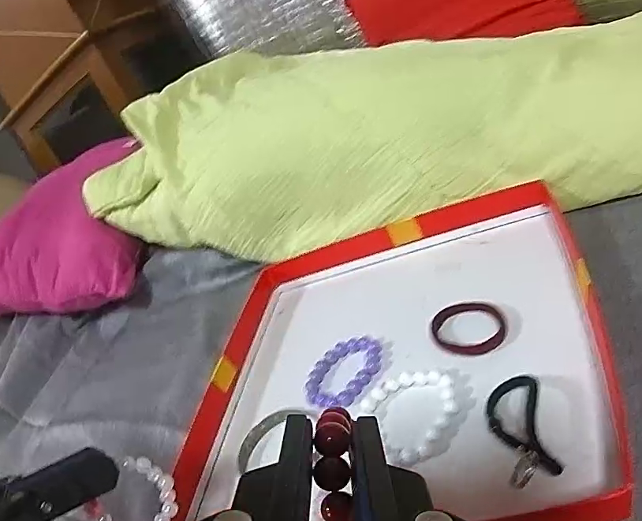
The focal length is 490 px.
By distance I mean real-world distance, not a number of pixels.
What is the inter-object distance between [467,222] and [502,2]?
564mm

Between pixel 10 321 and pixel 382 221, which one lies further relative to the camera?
pixel 10 321

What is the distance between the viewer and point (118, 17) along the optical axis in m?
0.928

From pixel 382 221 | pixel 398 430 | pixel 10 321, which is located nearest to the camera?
pixel 398 430

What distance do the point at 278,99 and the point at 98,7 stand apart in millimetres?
741

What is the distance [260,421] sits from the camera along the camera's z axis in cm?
31.8

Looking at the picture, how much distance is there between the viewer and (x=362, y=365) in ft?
1.052

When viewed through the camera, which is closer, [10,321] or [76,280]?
[76,280]

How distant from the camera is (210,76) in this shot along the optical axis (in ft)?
1.980

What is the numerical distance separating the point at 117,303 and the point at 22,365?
185mm

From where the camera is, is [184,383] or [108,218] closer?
[184,383]

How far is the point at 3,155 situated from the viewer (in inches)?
145.62

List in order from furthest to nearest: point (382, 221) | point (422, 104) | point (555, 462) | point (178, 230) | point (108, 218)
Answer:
1. point (108, 218)
2. point (178, 230)
3. point (382, 221)
4. point (422, 104)
5. point (555, 462)

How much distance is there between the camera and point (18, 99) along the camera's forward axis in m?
1.010

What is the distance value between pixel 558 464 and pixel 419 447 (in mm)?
75

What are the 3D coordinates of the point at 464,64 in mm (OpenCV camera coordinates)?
(126, -177, 394)

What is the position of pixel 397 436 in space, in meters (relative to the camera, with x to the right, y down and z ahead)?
(0.043, 0.098, 0.256)

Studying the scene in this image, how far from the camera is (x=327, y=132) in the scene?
0.434m

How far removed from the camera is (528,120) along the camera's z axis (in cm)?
35.3

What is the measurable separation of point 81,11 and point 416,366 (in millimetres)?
1018

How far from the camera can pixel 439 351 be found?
0.966 ft

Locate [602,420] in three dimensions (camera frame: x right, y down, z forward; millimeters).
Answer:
(137, 75, 197)

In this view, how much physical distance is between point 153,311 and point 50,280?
174 millimetres
